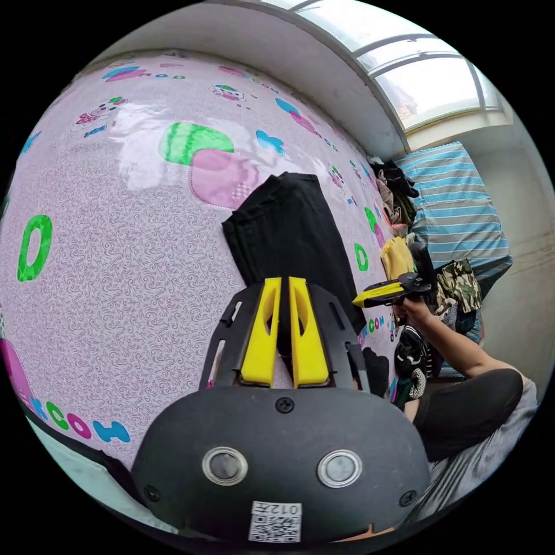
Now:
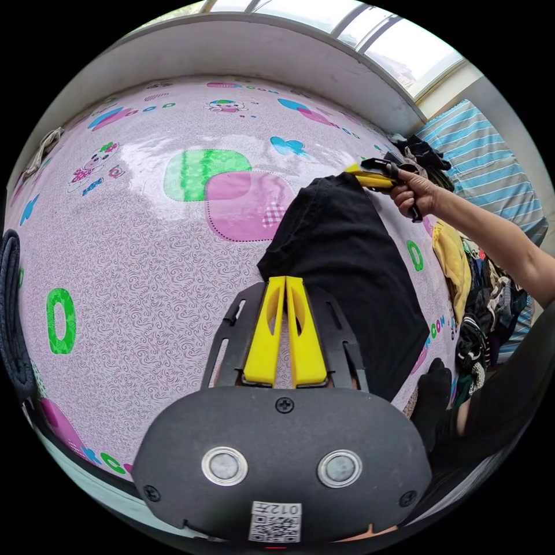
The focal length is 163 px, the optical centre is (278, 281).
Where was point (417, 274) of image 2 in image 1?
[360, 273]
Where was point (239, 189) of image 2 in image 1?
[219, 165]
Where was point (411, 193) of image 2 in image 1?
moved
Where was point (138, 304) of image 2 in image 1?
[114, 235]
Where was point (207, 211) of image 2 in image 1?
[189, 175]
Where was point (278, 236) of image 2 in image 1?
[243, 208]
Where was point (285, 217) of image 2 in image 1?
[251, 194]
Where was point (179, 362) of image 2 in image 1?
[138, 292]
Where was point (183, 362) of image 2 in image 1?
[142, 293]
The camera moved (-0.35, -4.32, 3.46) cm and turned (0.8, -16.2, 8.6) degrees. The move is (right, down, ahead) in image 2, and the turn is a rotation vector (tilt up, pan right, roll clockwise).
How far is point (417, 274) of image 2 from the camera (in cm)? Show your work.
In image 1: (360, 273)
Lens distortion: too large to triangulate
Depth by eye ≈ 29.2 cm
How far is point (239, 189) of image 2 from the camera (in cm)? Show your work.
In image 1: (219, 165)
Lens distortion: too large to triangulate
Depth by eye ≈ 18.7 cm
